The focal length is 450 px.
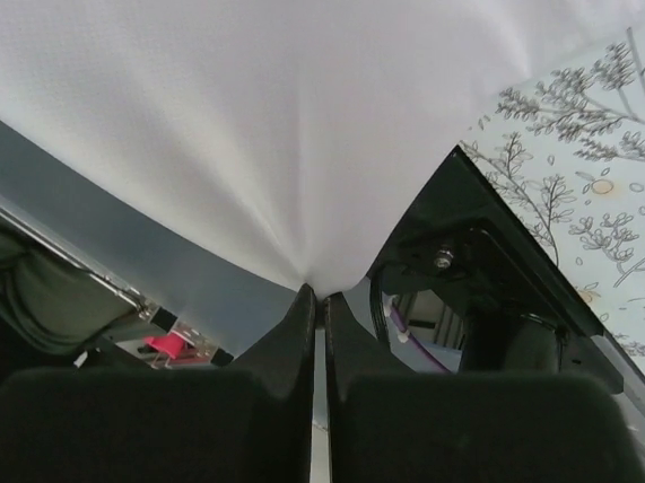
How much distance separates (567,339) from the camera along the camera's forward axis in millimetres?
292

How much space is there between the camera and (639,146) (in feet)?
0.612

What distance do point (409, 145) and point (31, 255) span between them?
2.552 ft

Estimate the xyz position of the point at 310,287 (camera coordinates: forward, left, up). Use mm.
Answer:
(136, 4, -14)

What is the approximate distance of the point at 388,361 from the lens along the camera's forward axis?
0.084 m

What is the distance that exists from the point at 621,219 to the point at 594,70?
86 millimetres

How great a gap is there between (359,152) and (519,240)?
0.131 meters

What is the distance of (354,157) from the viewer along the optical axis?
0.591 feet

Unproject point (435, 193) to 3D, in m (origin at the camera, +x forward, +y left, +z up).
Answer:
(0.256, -0.065, 0.028)

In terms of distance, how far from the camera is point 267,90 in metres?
0.171

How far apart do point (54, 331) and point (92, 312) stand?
96 millimetres

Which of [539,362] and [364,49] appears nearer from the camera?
[364,49]

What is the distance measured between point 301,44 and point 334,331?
11.4 cm

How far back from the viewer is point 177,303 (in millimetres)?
568

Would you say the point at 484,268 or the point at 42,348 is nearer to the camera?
the point at 484,268

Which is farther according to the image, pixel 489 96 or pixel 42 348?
pixel 42 348

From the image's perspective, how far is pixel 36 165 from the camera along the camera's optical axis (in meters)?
0.418

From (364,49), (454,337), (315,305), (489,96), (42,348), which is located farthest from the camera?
(42,348)

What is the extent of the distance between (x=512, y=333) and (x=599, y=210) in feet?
0.316

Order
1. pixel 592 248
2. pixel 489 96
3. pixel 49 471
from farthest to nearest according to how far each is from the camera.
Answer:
pixel 592 248 → pixel 489 96 → pixel 49 471

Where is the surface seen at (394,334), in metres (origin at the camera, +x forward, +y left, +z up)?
(0.405, -0.066, -0.085)

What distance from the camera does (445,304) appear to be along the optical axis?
0.349m

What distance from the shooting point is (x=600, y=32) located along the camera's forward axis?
160 mm
